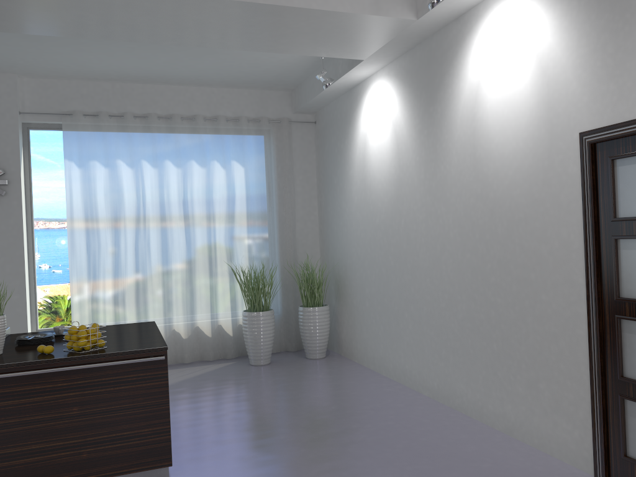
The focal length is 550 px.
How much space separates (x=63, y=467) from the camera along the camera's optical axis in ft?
10.8

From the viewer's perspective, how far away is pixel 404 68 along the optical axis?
5215 millimetres

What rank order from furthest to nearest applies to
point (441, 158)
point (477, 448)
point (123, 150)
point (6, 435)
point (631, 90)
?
point (123, 150)
point (441, 158)
point (477, 448)
point (6, 435)
point (631, 90)

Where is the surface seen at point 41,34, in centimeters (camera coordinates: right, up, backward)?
(-218, 161, -434)

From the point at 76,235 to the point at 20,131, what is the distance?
4.37 ft

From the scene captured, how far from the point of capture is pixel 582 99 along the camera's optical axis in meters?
3.27

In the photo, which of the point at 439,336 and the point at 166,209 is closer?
the point at 439,336

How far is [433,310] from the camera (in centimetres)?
491

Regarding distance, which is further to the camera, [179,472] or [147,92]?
[147,92]

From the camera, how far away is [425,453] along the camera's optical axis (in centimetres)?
376

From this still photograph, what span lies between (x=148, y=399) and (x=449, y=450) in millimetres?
2048

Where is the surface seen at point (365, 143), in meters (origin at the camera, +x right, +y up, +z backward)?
(0.52, 1.04, -6.08)

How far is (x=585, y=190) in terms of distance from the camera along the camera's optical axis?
326 cm

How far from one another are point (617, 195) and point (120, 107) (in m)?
5.63

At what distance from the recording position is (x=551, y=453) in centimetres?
362

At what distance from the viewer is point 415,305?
5205 millimetres

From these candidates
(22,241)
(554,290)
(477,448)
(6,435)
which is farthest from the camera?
(22,241)

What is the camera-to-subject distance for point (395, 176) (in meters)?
5.47

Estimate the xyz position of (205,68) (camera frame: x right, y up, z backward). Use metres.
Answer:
(-1.29, 1.95, -6.32)

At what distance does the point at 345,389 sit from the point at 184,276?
2.61m

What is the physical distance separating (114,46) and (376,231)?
3.26 meters

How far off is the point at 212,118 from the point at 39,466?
476cm

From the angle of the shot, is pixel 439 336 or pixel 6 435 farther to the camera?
pixel 439 336
